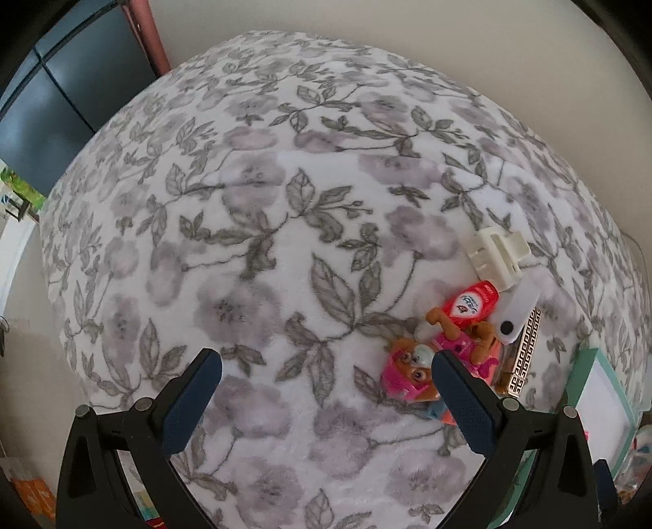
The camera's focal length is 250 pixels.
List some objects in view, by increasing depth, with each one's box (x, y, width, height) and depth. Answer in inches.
1. gold patterned lighter: [495, 307, 46, 90]; 5.8 in
2. red plastic bottle: [442, 280, 57, 50]; 6.3 in

